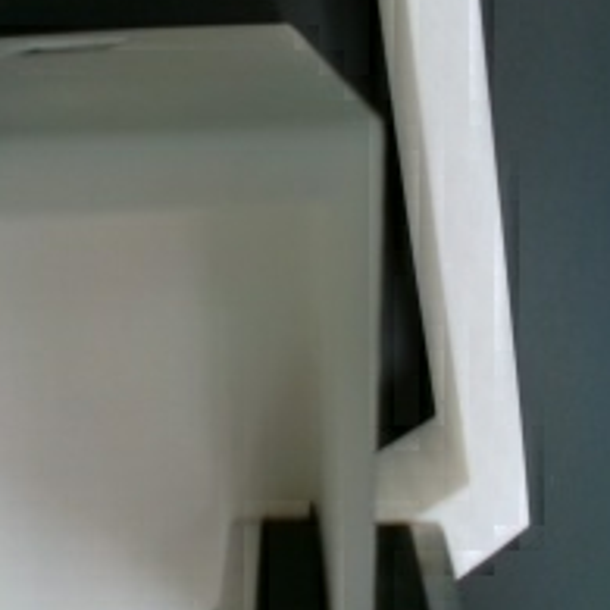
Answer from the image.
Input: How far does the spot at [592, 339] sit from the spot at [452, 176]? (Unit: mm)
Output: roughly 95 millimeters
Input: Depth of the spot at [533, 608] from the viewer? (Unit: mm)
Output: Around 225 millimeters.
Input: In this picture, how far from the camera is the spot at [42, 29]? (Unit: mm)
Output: I'd say 153 millimeters.
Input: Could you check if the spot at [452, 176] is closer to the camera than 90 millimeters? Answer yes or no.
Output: No
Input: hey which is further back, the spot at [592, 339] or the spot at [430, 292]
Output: The spot at [592, 339] is further.
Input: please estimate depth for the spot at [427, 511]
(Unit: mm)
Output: Roughly 172 millimeters from the viewpoint.
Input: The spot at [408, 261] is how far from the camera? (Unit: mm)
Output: Roughly 185 millimeters from the viewpoint.
